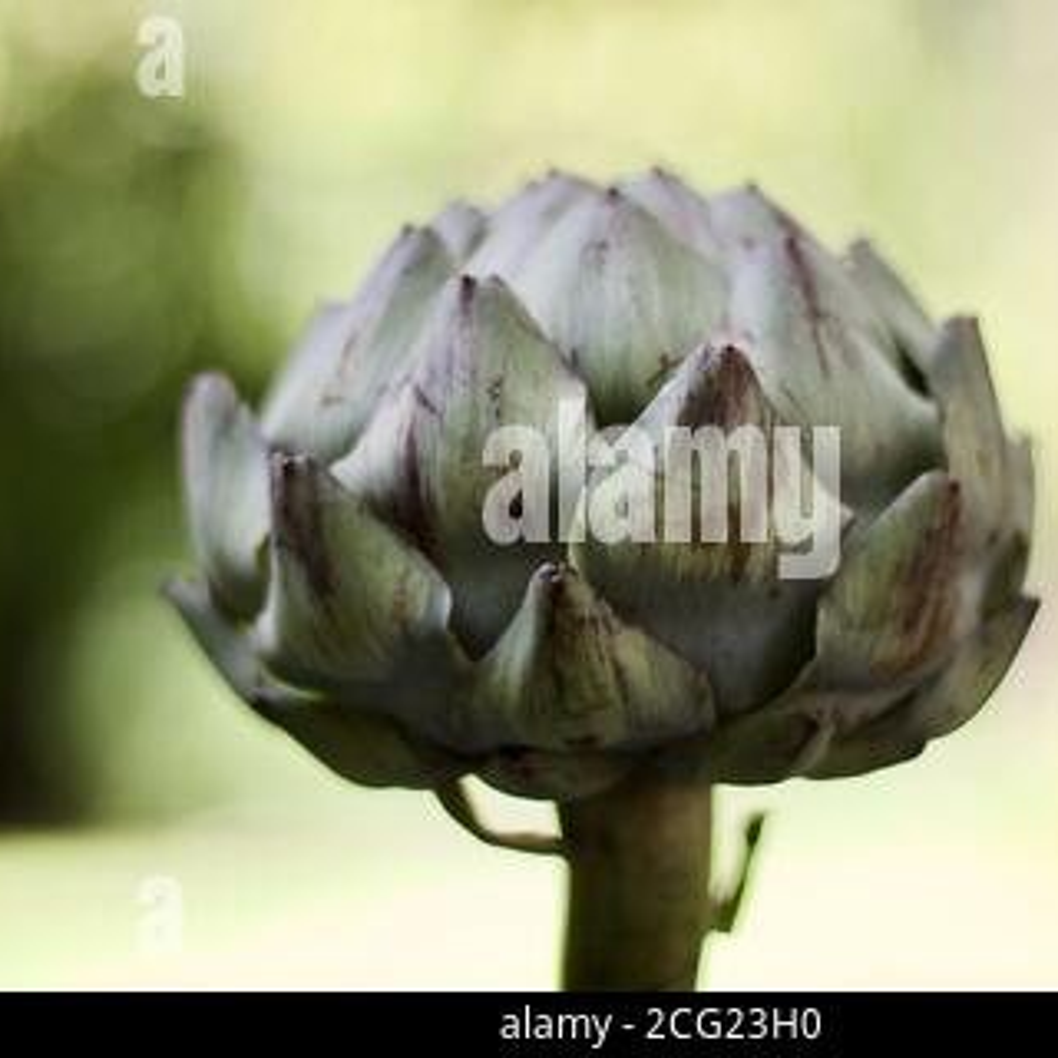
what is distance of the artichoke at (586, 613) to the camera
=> 0.294 m
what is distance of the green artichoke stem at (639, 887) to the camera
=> 0.325 m
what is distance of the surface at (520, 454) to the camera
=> 0.301 m
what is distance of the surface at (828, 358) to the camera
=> 0.311 m
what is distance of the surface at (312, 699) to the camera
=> 0.318 m
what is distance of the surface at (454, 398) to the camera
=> 0.303 m
